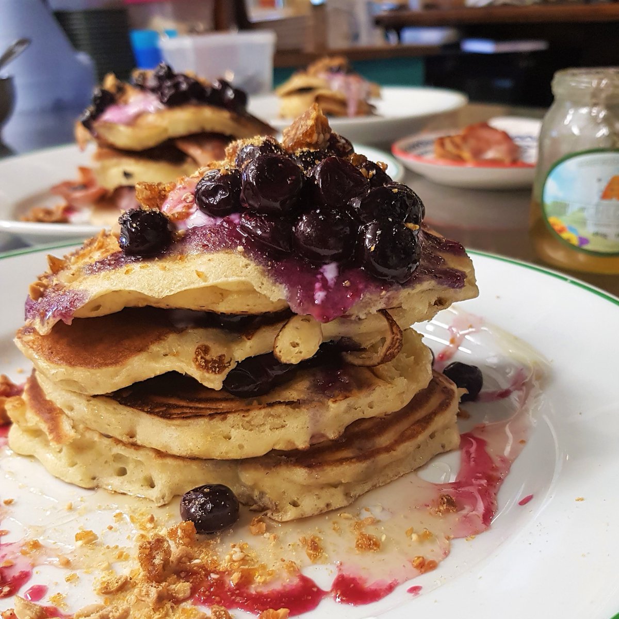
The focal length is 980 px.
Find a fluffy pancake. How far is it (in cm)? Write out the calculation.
Position in the image: (233, 284)
Opposite edges: (32, 284), (474, 284)
Apparent size = 474 - 32 = 442 px
True size ≈ 10.5 cm
Distance = focal length × true size / apparent size = 980 × 10.5 / 442 = 23.3 cm
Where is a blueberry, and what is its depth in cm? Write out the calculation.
Position in the image: (257, 375)
Opposite edges: (223, 386), (296, 365)
Apparent size = √((296 - 223)² + (386 - 365)²) = 76 px
True size ≈ 1.9 cm
Distance = focal length × true size / apparent size = 980 × 1.9 / 76 = 24.5 cm
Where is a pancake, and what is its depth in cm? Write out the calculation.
Position in the image: (246, 476)
Opposite edges: (11, 448), (457, 445)
Apparent size = √((457 - 11)² + (448 - 445)²) = 446 px
True size ≈ 11.4 cm
Distance = focal length × true size / apparent size = 980 × 11.4 / 446 = 25.0 cm
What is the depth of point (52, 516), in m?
0.24
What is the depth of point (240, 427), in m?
0.24
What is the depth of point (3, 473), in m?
0.26
